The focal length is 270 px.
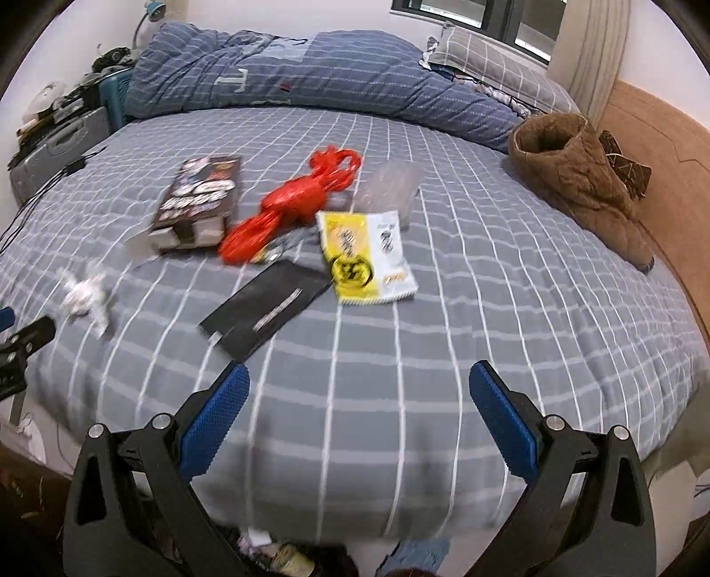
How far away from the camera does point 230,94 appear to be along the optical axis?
2.174 feet

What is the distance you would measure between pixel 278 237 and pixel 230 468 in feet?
0.72

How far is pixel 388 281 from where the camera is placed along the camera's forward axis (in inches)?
10.05

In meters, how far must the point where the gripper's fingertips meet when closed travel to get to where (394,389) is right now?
0.07

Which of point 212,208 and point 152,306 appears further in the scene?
point 212,208

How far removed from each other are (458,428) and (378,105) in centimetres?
85.7

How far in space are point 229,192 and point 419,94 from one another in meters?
0.71

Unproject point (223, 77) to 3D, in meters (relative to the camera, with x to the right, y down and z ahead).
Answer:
(-0.460, -0.708, 0.620)

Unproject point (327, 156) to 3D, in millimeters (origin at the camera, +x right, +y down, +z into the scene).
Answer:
(-41, -161, 303)

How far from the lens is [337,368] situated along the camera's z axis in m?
0.19

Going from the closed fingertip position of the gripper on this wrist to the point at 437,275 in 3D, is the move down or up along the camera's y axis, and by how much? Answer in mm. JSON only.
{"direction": "up", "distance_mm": 51}

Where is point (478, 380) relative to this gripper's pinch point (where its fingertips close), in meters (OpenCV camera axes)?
(0.047, 0.001, -0.028)

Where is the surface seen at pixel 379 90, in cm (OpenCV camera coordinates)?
(5.4, -59.7, 66.1)

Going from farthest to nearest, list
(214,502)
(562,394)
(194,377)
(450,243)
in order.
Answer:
1. (450,243)
2. (562,394)
3. (194,377)
4. (214,502)

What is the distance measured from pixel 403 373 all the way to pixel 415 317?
6.0cm

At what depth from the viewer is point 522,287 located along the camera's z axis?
0.30m

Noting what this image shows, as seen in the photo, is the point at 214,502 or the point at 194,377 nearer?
the point at 214,502

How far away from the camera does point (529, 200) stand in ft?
1.63

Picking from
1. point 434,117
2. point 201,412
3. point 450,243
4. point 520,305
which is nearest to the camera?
point 201,412

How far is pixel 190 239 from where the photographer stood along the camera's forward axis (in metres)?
0.24

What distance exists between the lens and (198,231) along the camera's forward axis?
0.763 ft

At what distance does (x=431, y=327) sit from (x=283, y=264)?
0.492ft

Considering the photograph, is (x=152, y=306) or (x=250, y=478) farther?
(x=152, y=306)

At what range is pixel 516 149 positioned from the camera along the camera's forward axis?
1.778 feet

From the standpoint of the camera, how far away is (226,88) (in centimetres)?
64.4

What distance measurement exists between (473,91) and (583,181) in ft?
1.64

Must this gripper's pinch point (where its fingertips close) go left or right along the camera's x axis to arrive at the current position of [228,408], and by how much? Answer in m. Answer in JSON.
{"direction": "left", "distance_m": 0.051}
